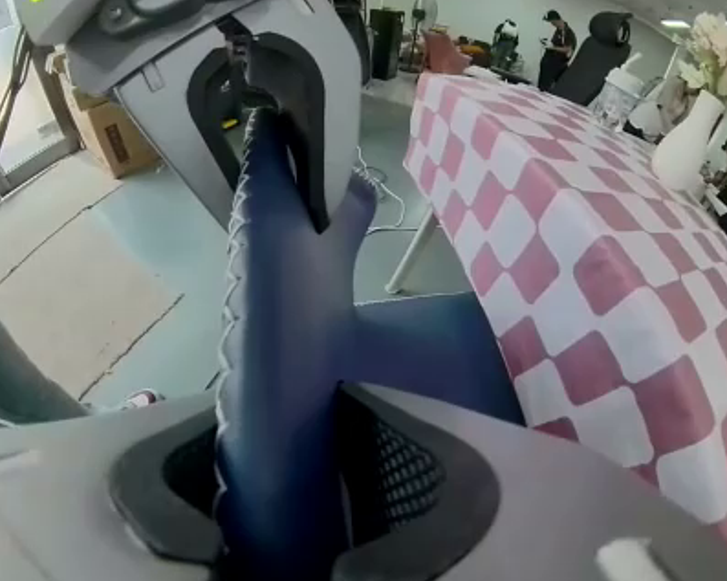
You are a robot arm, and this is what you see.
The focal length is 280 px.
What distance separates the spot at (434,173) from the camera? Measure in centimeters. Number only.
56.3
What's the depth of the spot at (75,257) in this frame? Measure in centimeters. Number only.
82.9
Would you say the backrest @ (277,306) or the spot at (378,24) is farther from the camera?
spot at (378,24)
